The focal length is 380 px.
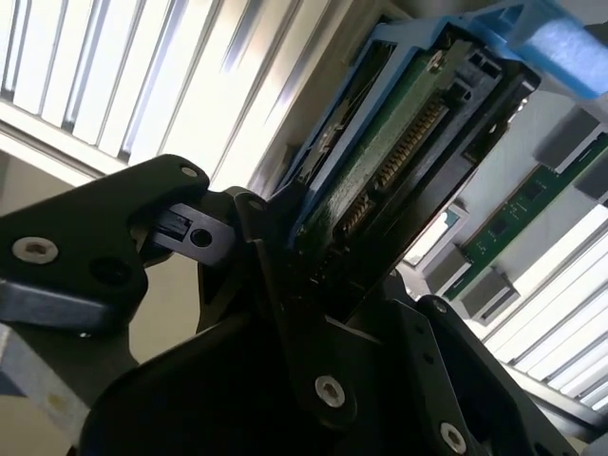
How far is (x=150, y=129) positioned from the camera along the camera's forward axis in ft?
0.861

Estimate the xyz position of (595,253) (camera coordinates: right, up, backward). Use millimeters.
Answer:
(211, -19, -269)

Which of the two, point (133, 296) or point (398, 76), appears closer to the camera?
point (133, 296)

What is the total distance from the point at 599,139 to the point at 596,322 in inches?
6.54

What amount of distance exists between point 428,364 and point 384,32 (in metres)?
0.139

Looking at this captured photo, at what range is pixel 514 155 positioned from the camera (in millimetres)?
241

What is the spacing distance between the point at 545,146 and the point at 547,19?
0.186 meters

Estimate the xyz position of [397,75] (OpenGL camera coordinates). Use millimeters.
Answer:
(30, 48, -118)

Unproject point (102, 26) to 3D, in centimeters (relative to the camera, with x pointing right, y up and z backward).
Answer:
(-12.6, 12.6, -23.4)

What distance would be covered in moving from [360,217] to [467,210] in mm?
180

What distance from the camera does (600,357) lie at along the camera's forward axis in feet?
1.028

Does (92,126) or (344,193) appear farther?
(92,126)

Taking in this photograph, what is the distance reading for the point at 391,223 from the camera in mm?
104

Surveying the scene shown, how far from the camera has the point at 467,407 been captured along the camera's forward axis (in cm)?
9.5

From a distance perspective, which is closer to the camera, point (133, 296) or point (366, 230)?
point (133, 296)

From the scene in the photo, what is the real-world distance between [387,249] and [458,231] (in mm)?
178

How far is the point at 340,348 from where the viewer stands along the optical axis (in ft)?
0.279

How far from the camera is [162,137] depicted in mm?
264

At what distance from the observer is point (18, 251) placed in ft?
0.210

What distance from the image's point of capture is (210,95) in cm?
24.8

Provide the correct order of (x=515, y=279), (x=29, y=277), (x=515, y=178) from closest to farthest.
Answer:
(x=29, y=277) < (x=515, y=178) < (x=515, y=279)

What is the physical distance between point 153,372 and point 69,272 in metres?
0.023

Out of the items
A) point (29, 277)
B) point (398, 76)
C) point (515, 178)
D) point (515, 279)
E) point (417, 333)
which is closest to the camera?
point (29, 277)
